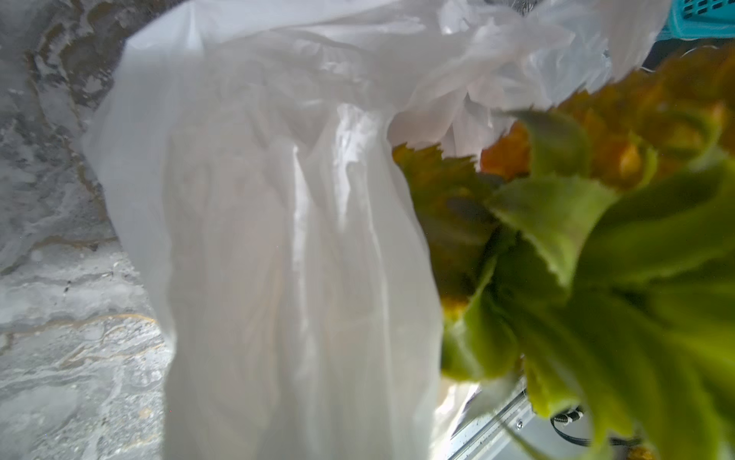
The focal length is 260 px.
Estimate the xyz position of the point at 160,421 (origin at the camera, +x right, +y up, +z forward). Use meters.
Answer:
(-0.125, -0.119, 0.160)

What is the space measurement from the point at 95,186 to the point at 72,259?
0.04 m

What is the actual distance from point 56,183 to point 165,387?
0.12 meters

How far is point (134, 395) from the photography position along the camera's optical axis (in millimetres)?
153

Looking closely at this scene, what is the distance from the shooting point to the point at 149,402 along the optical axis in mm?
157

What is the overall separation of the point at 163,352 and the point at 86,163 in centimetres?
10.8

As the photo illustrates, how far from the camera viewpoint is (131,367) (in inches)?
5.94

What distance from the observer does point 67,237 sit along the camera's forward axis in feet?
0.44

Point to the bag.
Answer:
[278,239]

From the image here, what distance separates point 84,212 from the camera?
5.33 inches

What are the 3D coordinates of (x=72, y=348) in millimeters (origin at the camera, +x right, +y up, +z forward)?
(-155, -66, 138)

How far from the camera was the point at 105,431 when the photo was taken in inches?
5.83

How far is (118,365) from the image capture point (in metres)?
0.15

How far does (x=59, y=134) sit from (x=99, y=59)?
0.04 meters

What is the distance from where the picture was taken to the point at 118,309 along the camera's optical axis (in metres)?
0.14
